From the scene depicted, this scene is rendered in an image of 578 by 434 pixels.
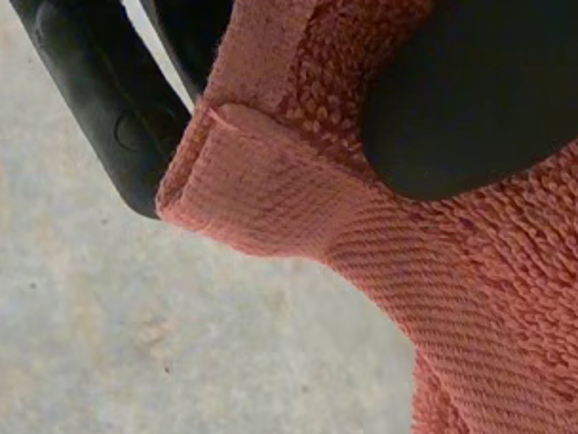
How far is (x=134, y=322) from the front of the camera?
0.685 metres

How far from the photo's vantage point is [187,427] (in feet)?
2.189

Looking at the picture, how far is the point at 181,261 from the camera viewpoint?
699 mm

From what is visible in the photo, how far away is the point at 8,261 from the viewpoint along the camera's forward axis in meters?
0.694

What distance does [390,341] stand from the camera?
691 mm

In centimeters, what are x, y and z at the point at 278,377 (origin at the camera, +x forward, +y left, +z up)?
(67.9, 0.8, -14.5)

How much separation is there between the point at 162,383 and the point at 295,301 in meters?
0.138

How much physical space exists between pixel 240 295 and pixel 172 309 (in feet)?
0.204

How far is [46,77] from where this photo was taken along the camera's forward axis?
734mm

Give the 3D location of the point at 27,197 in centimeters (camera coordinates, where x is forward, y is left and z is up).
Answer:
(70.7, 23.7, 1.9)

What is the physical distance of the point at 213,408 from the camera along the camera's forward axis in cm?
67.1

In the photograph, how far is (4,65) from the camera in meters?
0.734

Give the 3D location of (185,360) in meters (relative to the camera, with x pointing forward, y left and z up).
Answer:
(0.680, 0.091, -0.128)

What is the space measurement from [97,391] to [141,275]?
0.351ft

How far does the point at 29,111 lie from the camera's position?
2.381 feet

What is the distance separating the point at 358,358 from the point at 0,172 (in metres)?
0.370
